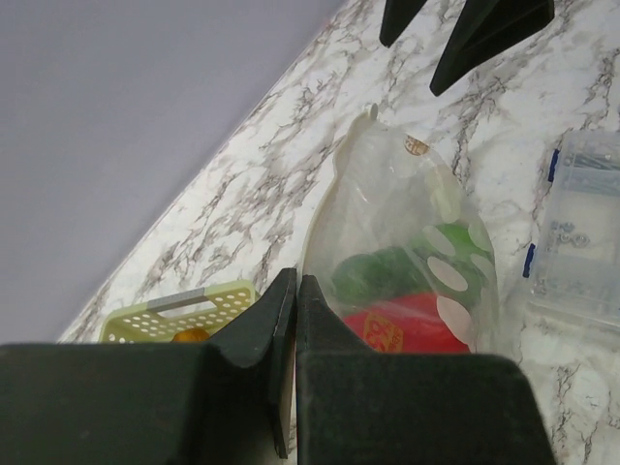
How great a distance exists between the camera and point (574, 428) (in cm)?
31.1

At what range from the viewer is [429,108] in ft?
1.807

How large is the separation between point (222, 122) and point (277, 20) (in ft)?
0.706

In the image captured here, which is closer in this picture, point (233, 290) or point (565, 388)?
point (565, 388)

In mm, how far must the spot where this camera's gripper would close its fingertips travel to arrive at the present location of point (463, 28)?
187

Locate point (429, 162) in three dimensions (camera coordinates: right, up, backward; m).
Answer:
(0.097, 0.062, -0.314)

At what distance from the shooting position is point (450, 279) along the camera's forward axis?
0.245 metres

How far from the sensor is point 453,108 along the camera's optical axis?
534 mm

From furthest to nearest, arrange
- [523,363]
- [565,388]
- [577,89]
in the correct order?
[577,89], [523,363], [565,388]

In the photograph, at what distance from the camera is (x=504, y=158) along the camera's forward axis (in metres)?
0.464

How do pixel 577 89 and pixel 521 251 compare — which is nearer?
pixel 521 251

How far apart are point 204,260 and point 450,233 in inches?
14.98

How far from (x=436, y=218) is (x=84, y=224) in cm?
51.9

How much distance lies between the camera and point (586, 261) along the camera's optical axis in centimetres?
36.7

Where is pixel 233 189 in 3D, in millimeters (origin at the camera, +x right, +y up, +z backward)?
(-128, 78, -618)

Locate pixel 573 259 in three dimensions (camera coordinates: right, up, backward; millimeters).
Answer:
(259, -22, -373)

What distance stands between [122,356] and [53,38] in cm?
57.9

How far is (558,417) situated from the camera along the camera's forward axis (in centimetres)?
31.9

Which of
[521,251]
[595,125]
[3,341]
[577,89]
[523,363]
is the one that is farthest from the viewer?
[3,341]

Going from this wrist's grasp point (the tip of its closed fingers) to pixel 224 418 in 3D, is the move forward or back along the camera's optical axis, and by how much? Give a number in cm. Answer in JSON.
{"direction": "back", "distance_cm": 10.2}

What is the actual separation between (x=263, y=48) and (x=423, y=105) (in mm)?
326

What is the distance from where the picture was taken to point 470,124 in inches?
20.06

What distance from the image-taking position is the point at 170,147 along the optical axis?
2.066 ft

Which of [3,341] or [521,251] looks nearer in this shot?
[521,251]

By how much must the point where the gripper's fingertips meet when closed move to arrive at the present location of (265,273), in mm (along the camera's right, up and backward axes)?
(-56, -30, -359)

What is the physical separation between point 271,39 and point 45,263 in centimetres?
53.6

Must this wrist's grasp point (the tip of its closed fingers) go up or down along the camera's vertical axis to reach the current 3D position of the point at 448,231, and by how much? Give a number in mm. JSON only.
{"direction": "up", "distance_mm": 23}
